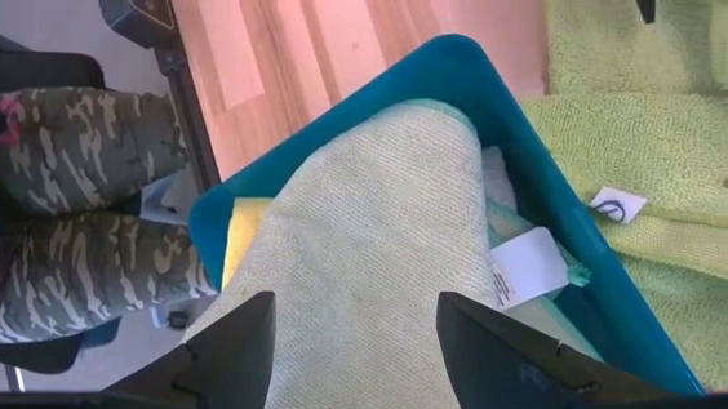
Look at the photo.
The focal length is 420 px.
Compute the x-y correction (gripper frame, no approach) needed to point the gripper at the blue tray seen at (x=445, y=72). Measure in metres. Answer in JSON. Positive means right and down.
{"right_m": 0.06, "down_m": -0.06}
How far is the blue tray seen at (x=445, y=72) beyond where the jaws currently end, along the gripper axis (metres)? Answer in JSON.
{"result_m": 0.14}
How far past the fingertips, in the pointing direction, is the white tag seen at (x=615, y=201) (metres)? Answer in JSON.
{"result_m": 0.11}
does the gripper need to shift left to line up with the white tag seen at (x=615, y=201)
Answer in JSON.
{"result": false}
